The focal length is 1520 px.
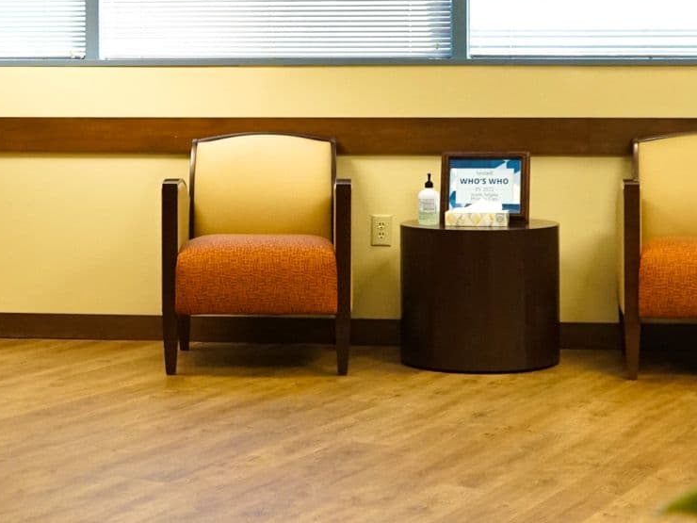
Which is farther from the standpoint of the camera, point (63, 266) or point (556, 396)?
point (63, 266)

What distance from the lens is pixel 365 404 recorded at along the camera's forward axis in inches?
208

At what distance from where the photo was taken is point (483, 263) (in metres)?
5.80

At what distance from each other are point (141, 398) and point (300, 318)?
128 cm

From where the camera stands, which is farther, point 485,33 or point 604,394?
point 485,33

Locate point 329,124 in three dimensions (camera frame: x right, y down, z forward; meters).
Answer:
(-0.08, -0.58, 6.47)

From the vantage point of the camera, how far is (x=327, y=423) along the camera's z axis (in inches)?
196

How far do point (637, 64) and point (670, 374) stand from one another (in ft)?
4.32

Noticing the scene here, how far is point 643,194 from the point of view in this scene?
241 inches

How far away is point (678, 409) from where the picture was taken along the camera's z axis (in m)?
5.22

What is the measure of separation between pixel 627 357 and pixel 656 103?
1.15 metres

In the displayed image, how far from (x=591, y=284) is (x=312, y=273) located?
137cm

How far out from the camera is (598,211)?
6416 mm

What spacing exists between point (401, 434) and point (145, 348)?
2.02 m

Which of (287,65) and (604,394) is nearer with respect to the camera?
(604,394)

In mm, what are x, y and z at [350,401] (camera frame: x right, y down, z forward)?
(8, 484, 5345)

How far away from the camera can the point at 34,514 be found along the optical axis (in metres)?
3.84

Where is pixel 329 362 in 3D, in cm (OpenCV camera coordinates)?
(-8, 40, 619)

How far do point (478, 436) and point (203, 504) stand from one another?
112cm

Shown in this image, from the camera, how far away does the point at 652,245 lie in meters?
5.74

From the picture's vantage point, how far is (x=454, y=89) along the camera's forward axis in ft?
21.0
